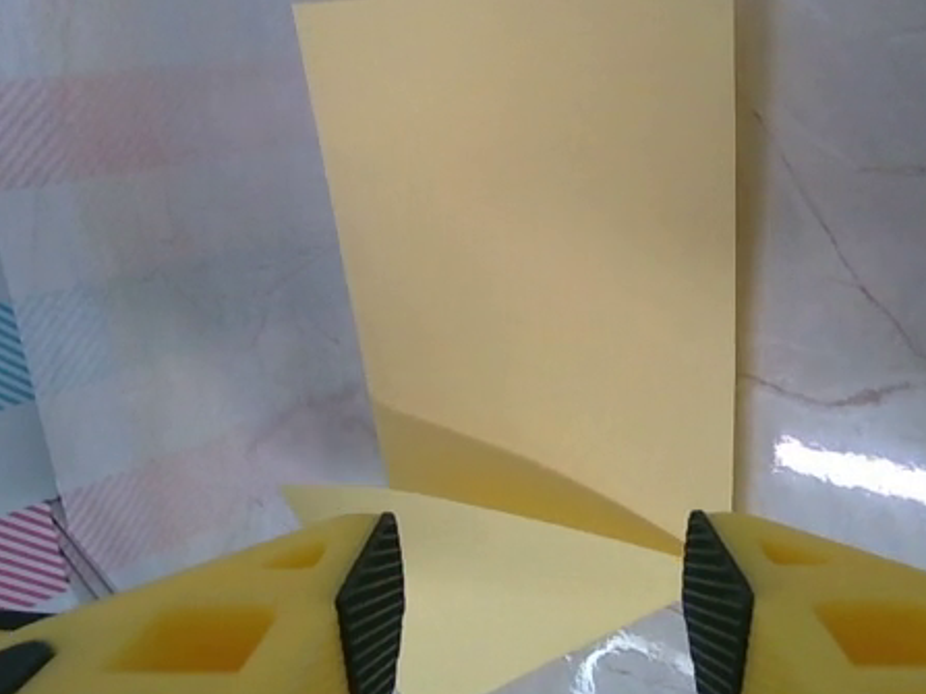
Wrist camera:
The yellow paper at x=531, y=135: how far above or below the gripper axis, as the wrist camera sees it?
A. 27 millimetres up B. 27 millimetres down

A

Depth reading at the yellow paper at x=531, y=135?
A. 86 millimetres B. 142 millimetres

B

